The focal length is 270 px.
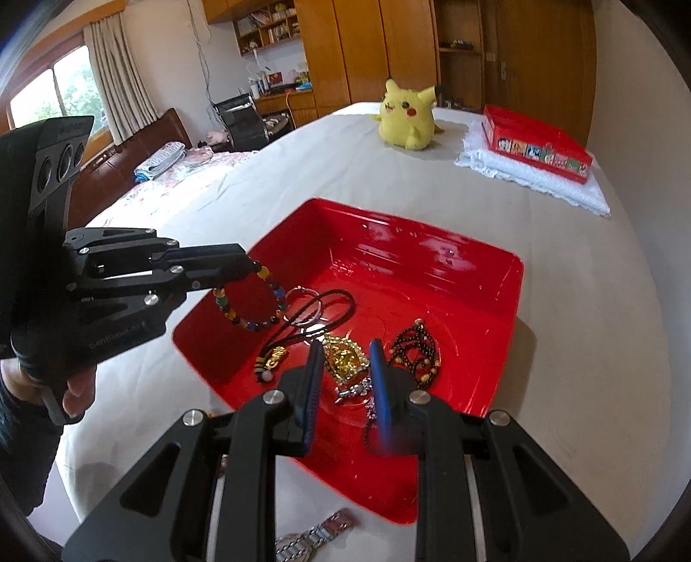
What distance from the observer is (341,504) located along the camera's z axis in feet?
0.50

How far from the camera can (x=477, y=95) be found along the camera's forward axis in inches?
59.76

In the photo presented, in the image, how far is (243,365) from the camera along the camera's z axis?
25.0cm

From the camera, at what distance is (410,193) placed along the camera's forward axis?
0.41m

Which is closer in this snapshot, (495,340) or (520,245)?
(495,340)

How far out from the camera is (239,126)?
2.00 meters

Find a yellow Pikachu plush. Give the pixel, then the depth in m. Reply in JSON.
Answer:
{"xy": [408, 115], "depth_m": 0.447}

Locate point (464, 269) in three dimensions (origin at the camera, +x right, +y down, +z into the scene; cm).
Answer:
(11.9, -1.4, 25.0)

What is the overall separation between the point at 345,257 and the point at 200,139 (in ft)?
9.38

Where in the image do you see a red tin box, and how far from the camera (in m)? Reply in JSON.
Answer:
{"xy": [536, 145], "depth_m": 0.377}

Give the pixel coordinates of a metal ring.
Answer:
(320,303)

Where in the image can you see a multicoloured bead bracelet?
(251, 311)

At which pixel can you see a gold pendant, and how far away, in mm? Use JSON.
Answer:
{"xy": [346, 359], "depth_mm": 116}

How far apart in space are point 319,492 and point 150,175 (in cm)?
232.6

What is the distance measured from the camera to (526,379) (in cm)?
19.2

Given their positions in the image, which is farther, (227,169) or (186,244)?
(227,169)

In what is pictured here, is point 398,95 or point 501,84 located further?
point 501,84

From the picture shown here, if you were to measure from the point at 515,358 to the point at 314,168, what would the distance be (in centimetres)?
48.9

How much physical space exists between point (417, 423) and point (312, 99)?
2555 millimetres

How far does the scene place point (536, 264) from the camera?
275 mm

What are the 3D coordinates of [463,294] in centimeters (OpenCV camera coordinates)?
(12.3, 1.2, 26.2)

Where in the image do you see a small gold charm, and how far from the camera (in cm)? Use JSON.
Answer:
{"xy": [274, 359], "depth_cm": 24.5}

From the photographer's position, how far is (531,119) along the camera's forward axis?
1.570ft
